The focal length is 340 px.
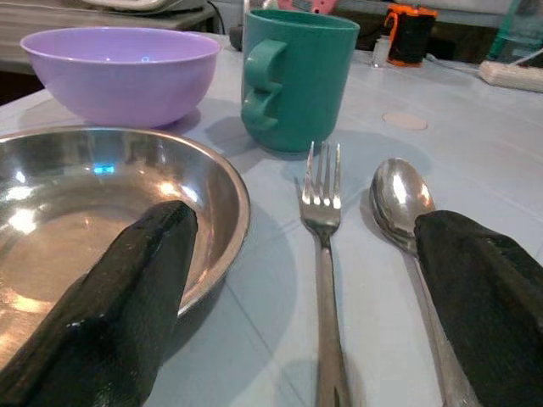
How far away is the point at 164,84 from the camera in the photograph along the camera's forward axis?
0.221m

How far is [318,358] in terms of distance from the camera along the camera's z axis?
13.1 centimetres

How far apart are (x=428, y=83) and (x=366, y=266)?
16.37 inches

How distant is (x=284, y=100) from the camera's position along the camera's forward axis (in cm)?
22.3

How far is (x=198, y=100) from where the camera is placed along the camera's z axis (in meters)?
0.276

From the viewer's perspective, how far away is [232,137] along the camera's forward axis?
11.00 inches

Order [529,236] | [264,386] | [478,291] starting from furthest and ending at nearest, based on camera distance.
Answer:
[529,236] > [264,386] > [478,291]

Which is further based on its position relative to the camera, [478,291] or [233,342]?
[233,342]

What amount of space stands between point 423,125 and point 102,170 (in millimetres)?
297

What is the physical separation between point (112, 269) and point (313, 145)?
203 millimetres

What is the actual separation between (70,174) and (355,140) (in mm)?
218

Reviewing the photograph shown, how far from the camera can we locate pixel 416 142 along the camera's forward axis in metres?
0.311

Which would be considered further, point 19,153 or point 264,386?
point 19,153

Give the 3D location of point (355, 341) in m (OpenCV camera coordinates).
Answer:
(0.033, 0.057, 0.137)

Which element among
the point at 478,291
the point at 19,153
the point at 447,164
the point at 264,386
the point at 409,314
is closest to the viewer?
the point at 478,291

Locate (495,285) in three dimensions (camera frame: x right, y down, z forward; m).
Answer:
(0.042, 0.016, 0.065)

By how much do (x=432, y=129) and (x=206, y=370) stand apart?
12.36 inches

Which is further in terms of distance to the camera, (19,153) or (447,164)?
(447,164)

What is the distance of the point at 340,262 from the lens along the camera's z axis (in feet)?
0.566

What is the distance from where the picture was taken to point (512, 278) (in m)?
0.064

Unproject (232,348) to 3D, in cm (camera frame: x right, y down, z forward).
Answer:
(-1.5, 5.6, 13.0)

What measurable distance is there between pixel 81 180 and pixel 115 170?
1.9 centimetres

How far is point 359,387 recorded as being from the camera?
122mm
